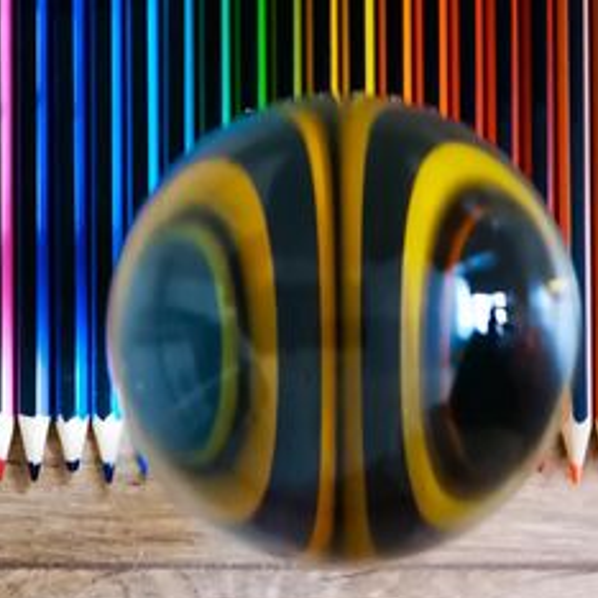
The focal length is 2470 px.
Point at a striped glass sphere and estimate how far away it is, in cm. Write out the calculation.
Pixel: (346, 330)
Edge pixels: (111, 346), (576, 310)
Apparent size = sqrt((576 - 111)^2 + (346 - 310)^2) = 466 px
True size ≈ 8.0 cm
Depth = focal length * true size / apparent size = 2470 * 8.0 / 466 = 42.4 cm
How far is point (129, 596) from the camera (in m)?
0.557
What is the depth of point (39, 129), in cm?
55.3
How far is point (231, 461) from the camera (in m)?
0.428
